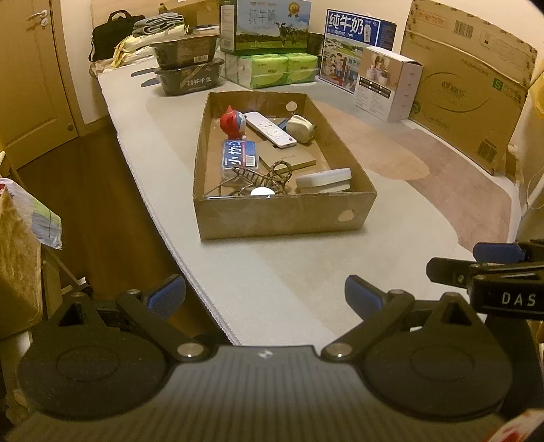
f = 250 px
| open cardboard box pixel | (285, 214) |
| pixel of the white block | (324, 179) |
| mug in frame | 0 |
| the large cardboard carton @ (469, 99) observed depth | 45 centimetres |
